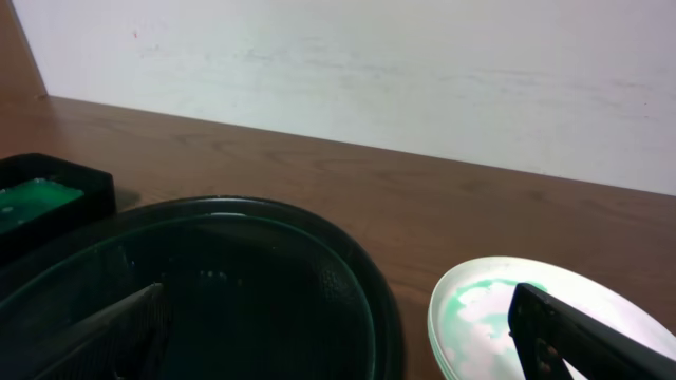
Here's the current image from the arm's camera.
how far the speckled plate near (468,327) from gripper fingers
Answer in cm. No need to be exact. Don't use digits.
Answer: twenty-three centimetres
